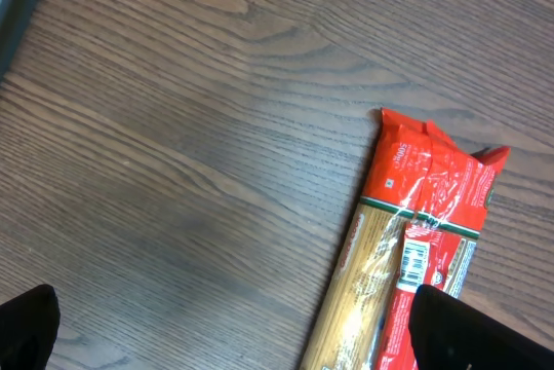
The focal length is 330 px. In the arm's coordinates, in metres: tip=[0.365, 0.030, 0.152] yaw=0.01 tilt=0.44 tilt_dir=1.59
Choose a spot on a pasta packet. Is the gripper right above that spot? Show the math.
Pasta packet: pixel (429, 183)
Going straight down, the gripper lands at: (228, 226)
Gap right in the image ≈ 0.130 m
Gap up in the image ≈ 0.034 m
Image right, in the arm's axes = (cos(yaw), sin(yaw)) = (cos(0.01), sin(0.01)) = (1.000, 0.010)
Image up, in the arm's axes = (-sin(yaw), cos(yaw)) = (-0.010, 1.000)
Move = gap right * image right + gap up * image up = 0.130 * (1.000, 0.010) + 0.034 * (-0.010, 1.000) = (0.130, 0.035) m
Target = tip + move = (0.365, 0.030) + (0.130, 0.035) = (0.495, 0.065) m
Length of the move = sqrt(0.130^2 + 0.035^2) = 0.135 m
Lined up (within 0.02 m)? 0.135 >= 0.02, so no
